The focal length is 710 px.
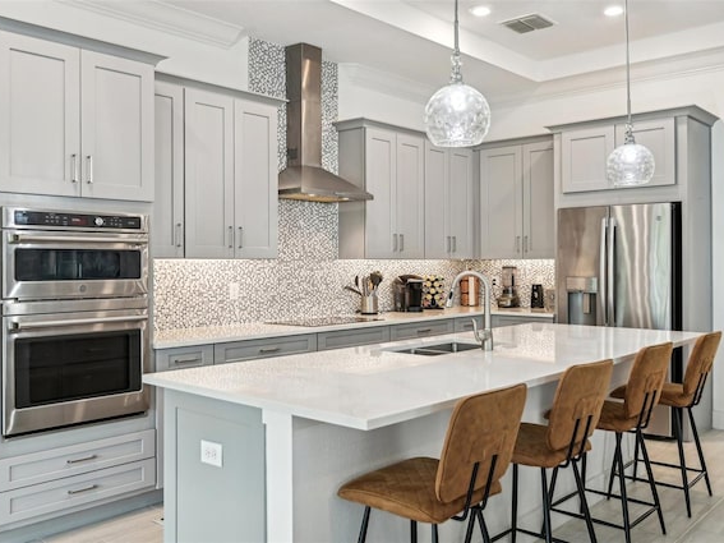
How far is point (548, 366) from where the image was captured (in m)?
2.95

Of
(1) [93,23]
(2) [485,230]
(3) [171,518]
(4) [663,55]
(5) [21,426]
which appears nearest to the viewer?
(3) [171,518]

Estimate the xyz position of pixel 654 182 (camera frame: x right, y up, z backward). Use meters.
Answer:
(2.21, 0.67, -5.31)

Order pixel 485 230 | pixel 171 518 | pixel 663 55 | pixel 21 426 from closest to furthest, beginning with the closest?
pixel 171 518 → pixel 21 426 → pixel 663 55 → pixel 485 230

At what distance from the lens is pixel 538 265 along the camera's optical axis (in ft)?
21.9

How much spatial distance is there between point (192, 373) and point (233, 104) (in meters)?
2.33

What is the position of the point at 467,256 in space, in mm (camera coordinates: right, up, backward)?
(996, 144, -6619)

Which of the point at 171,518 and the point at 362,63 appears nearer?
the point at 171,518

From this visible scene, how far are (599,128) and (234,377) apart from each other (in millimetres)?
4073

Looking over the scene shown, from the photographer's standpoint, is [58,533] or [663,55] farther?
[663,55]

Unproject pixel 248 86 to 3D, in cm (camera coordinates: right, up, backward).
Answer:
(-81, 132, -503)

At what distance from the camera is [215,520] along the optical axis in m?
2.54

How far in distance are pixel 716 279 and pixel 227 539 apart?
14.8ft

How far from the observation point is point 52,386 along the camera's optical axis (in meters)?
3.43

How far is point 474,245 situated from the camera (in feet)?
22.0

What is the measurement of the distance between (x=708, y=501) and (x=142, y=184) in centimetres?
356

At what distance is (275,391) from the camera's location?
2.37 metres

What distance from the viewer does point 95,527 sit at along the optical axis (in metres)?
3.60

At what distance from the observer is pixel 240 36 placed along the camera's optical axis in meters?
4.92

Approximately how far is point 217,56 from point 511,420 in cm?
353

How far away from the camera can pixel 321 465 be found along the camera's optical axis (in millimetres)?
2332

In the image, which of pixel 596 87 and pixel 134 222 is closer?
pixel 134 222

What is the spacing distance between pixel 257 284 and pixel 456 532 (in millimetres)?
2709
